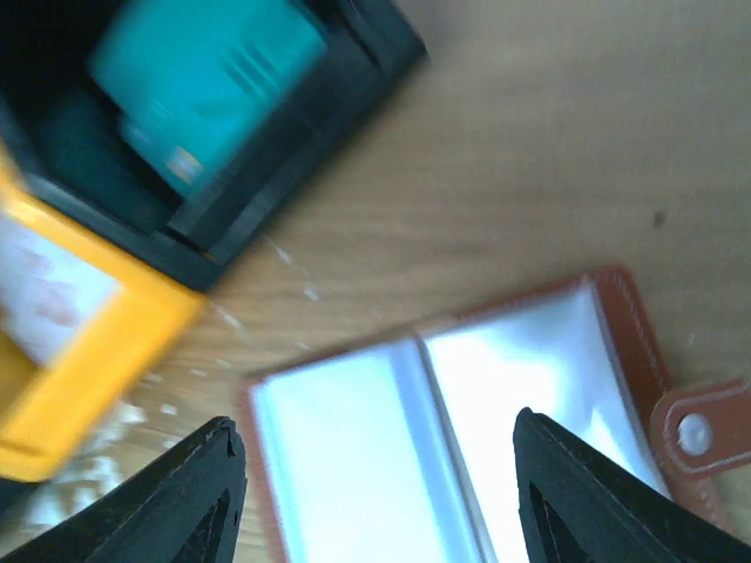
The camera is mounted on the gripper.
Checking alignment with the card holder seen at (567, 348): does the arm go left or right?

Right.

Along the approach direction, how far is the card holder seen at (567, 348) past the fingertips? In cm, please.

About 5.5 cm.

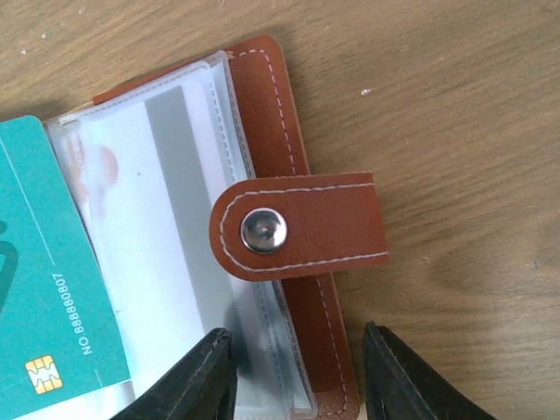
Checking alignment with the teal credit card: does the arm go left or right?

Left.

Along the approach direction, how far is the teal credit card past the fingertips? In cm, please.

About 1.0 cm.

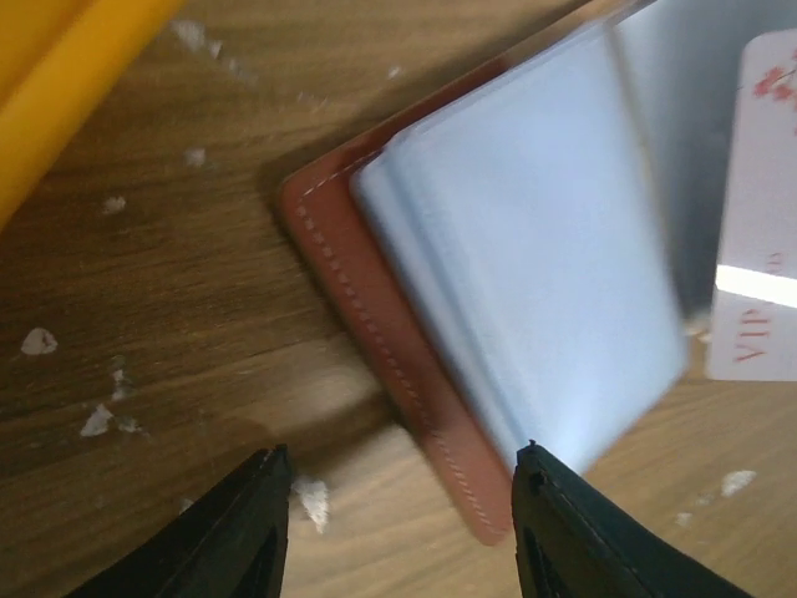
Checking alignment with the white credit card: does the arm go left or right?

Right.

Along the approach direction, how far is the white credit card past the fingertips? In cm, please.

About 3.4 cm.

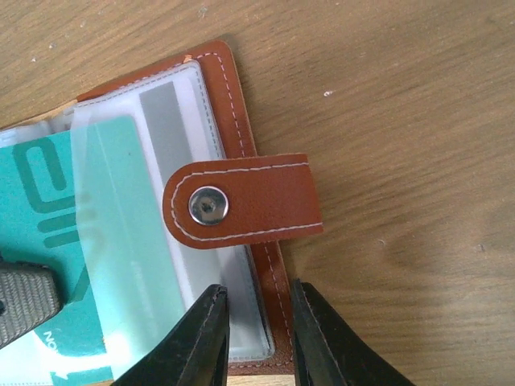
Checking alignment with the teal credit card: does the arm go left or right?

Left.

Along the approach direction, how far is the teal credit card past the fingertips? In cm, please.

About 1.8 cm.

